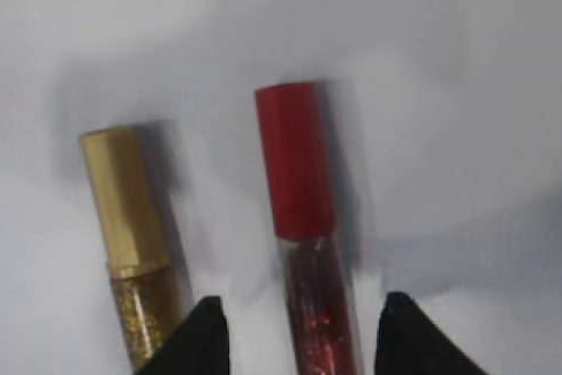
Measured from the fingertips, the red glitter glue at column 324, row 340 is 1.0 cm away.
